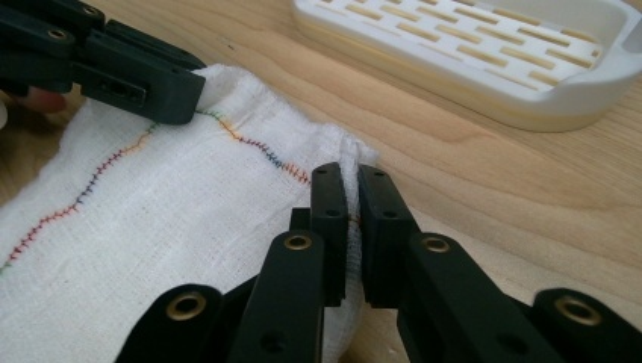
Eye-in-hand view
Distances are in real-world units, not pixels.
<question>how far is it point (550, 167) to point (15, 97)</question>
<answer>8.6in.</answer>
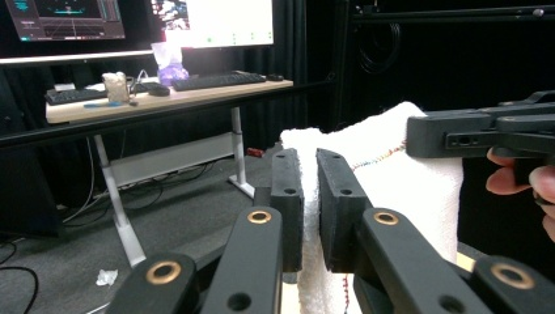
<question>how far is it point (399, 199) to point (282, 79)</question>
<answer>53.5in.</answer>
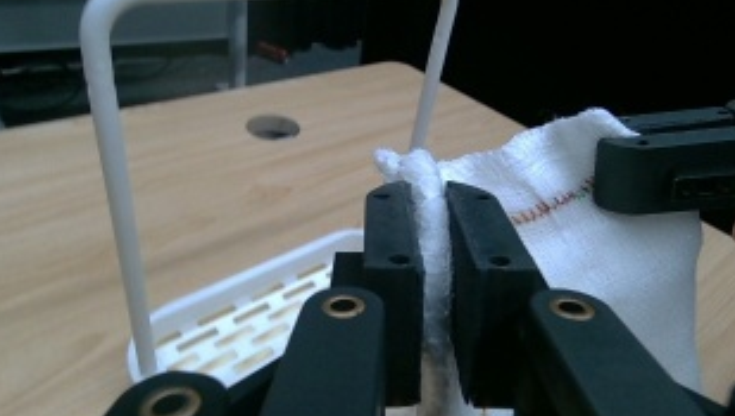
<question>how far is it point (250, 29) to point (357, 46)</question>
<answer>24.5in.</answer>
